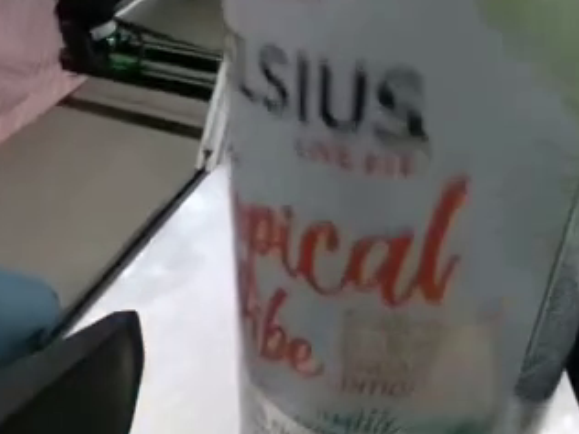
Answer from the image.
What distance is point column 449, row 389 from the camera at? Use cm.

8.1 centimetres

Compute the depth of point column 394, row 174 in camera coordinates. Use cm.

6.6 centimetres

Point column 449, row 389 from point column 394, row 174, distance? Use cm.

3.3 centimetres

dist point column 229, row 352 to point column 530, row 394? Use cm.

35.0 centimetres

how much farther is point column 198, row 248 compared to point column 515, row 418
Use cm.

41.2 centimetres

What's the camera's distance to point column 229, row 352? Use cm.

41.9 centimetres

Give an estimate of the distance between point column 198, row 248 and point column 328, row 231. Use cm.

43.5 centimetres

